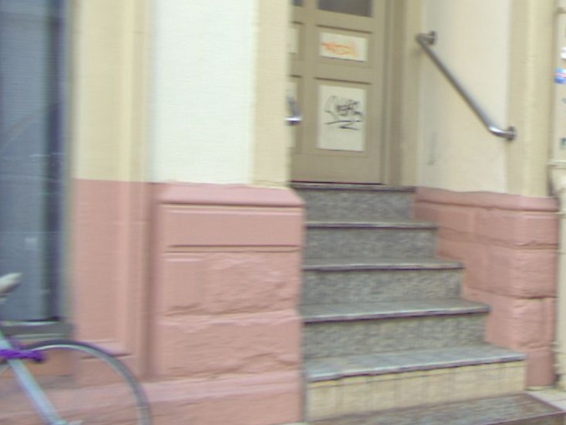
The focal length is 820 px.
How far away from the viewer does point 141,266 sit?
3.46m

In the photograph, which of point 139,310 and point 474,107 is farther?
point 474,107

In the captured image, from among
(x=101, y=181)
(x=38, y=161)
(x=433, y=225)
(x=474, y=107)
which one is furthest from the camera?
(x=433, y=225)

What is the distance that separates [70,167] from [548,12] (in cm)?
253

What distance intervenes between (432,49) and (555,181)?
1276mm

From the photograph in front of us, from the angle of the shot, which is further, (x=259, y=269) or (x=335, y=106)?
(x=335, y=106)

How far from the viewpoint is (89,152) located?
3398 millimetres

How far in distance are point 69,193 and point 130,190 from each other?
0.24 meters

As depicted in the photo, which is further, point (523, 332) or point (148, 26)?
point (523, 332)

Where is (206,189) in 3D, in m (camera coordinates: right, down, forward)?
(-0.31, -0.09, 3.54)

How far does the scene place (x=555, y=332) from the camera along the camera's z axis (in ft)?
13.9

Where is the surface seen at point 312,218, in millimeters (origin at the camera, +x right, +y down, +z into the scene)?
(169, 29, 4568)

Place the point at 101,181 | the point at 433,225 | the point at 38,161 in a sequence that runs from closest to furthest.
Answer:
the point at 101,181, the point at 38,161, the point at 433,225

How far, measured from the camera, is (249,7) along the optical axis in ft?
11.8

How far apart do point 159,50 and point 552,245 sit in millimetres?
2258

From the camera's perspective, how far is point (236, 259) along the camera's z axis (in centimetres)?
356

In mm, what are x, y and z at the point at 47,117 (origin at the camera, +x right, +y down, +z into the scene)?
(-1104, -433, 4068)

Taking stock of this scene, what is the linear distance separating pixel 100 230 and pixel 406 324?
161 cm

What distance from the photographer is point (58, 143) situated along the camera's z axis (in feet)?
12.0

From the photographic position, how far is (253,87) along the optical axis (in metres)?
3.63

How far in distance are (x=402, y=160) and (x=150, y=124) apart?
2.16 meters

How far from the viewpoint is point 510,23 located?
14.2 ft

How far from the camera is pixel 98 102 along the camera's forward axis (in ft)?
11.1
